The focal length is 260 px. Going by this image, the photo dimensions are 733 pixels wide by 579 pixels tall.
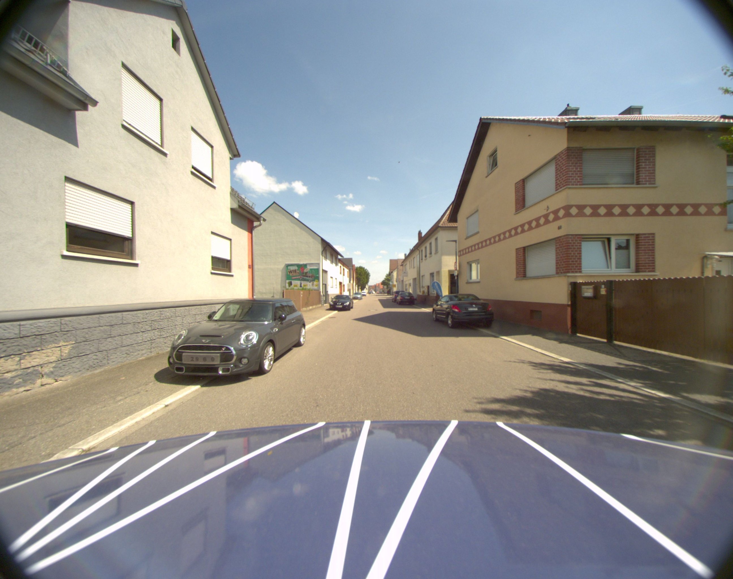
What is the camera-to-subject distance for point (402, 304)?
30.8m

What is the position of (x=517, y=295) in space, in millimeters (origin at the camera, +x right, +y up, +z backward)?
(6357, -152, -10907)

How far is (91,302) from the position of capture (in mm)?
4825

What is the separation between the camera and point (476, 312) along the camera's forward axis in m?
10.0

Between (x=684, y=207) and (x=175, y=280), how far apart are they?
612 inches

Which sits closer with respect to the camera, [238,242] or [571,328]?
[571,328]

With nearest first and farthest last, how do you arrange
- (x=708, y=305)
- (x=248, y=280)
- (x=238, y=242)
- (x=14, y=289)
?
(x=14, y=289)
(x=708, y=305)
(x=238, y=242)
(x=248, y=280)

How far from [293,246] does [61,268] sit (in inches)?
937

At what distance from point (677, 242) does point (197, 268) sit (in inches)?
593

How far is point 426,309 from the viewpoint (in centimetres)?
2199

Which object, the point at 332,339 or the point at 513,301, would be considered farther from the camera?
the point at 513,301

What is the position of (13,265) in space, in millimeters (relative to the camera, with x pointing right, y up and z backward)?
(-5202, 396, -3782)

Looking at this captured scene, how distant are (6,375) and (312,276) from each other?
78.2ft

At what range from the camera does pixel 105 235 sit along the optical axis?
16.9 feet

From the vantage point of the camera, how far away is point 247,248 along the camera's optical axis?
1093cm

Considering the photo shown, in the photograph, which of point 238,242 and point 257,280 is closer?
point 238,242

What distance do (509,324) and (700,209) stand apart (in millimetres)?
6786

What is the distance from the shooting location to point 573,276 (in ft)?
27.0

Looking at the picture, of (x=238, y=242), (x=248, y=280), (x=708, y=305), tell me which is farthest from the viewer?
(x=248, y=280)

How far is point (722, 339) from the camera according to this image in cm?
467

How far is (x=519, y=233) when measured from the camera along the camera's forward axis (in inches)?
423

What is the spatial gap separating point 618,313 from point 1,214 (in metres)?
12.1

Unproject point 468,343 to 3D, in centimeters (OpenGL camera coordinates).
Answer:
(316, -161, -805)
